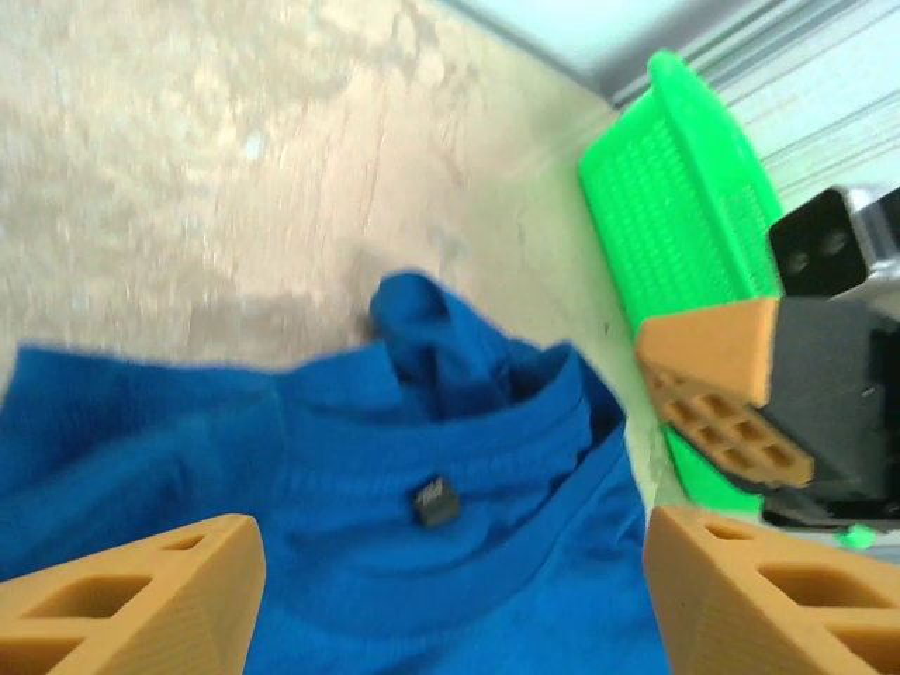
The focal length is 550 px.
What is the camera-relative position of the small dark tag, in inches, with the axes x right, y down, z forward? (-0.1, 2.2, 7.3)
